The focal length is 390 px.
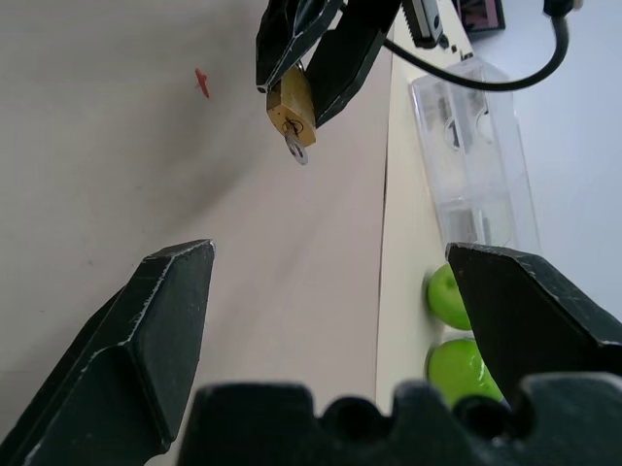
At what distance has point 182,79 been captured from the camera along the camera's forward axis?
0.589 feet

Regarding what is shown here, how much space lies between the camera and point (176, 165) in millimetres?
170

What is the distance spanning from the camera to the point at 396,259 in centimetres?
35.9

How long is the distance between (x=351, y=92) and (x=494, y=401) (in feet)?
0.448

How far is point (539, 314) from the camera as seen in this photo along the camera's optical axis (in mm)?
67

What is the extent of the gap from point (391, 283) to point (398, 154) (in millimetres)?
161

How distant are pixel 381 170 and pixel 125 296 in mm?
336

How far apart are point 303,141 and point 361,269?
0.169 metres

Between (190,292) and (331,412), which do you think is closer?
(331,412)

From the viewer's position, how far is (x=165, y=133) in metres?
0.168

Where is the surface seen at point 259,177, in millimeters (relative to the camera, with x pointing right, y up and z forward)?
(-26, 31, 214)

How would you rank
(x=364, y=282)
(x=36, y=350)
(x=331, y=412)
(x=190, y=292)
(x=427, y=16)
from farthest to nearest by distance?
(x=364, y=282) → (x=427, y=16) → (x=36, y=350) → (x=190, y=292) → (x=331, y=412)

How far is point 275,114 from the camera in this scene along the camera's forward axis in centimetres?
13.8

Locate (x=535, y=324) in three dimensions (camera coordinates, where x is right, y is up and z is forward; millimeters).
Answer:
(41, -17, 68)

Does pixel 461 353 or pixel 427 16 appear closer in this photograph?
pixel 427 16

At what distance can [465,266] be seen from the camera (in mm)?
96

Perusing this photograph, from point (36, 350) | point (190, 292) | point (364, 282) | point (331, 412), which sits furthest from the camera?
point (364, 282)

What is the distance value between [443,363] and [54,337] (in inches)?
13.08

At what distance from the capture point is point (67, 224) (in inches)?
5.03

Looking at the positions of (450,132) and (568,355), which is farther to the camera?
(450,132)

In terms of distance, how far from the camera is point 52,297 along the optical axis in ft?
0.395

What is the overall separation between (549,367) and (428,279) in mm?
381

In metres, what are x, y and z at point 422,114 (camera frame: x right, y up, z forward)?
(0.140, 0.143, 0.460)
